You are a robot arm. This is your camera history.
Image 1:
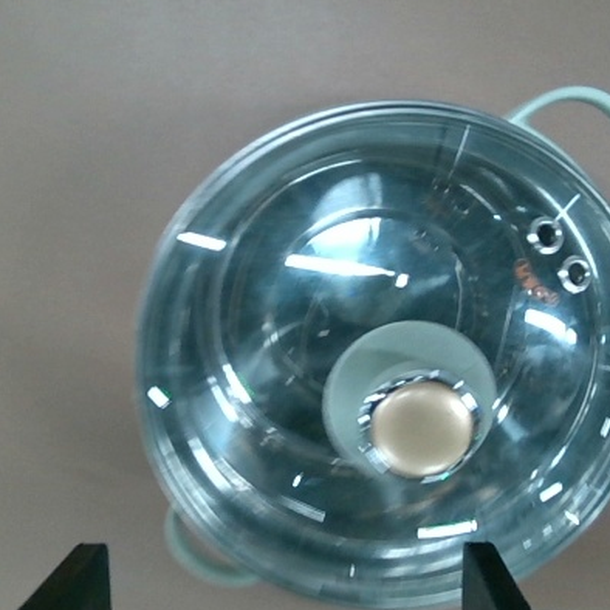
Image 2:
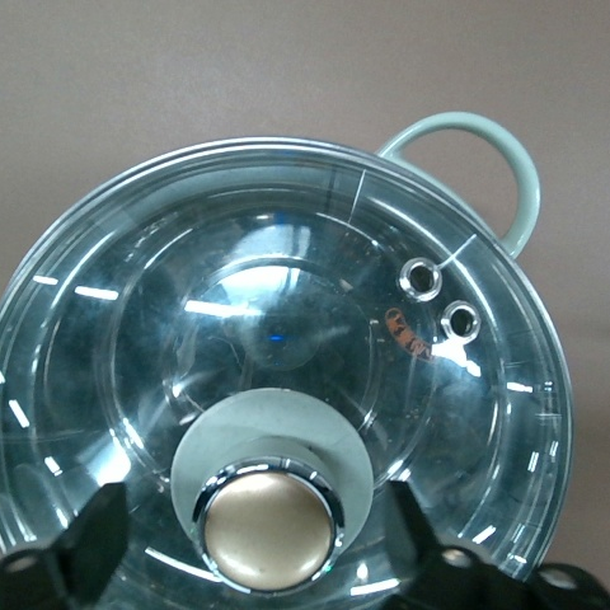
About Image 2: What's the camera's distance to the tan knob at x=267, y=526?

about 142 millimeters

